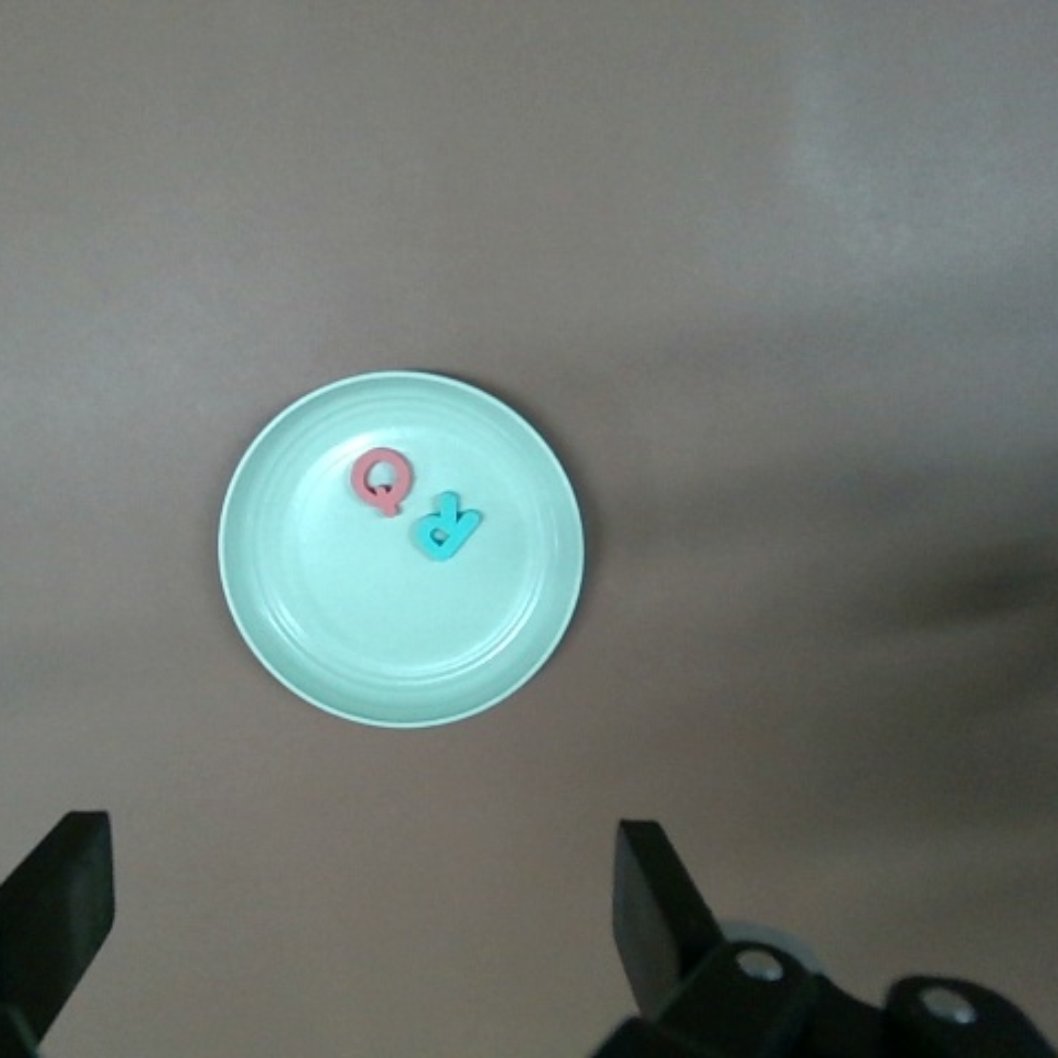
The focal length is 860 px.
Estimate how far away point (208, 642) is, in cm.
51.0
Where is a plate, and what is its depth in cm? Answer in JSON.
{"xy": [400, 545], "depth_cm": 48.6}
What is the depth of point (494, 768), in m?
0.517
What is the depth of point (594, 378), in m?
0.466
